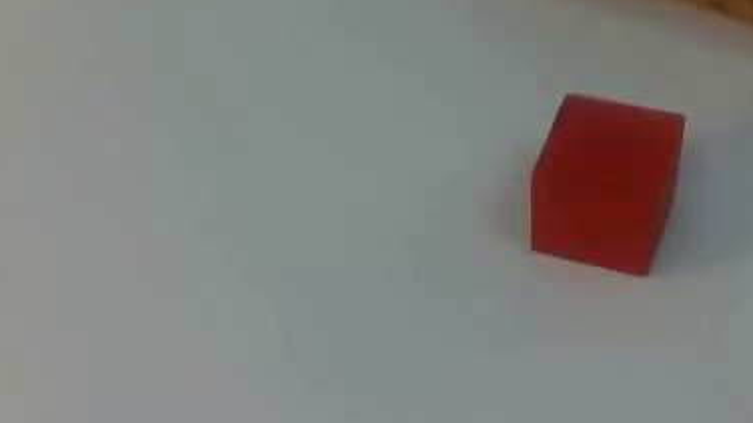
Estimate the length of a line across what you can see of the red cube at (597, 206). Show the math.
Actual size ≈ 6.7 cm
Edges: (583, 264), (623, 102)
Size in pixels = √((623 − 583)² + (264 − 102)²) = 167 px
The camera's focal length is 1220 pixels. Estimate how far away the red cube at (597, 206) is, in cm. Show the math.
Distance from the camera = focal length × actual size ÷ size in pixels = 1220 × 6.7 ÷ 167 = 48.9 cm
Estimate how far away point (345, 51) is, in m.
0.60
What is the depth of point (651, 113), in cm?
49.0
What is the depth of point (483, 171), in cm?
54.3
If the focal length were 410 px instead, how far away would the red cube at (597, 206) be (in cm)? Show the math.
Distance from the camera = focal length × actual size ÷ size in pixels = 410 × 6.7 ÷ 167 = 16.4 cm
